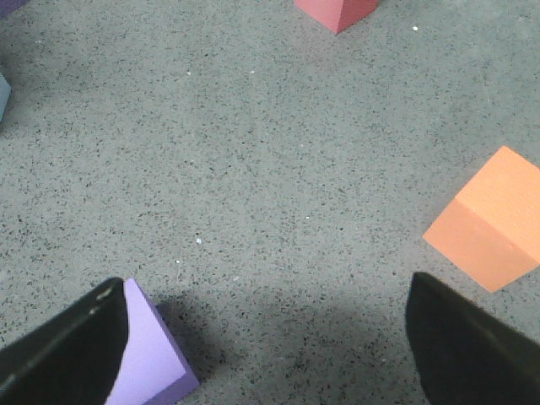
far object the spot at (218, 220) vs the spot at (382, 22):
The spot at (382, 22)
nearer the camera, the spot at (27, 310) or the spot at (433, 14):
The spot at (27, 310)
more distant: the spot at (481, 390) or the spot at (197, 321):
The spot at (197, 321)
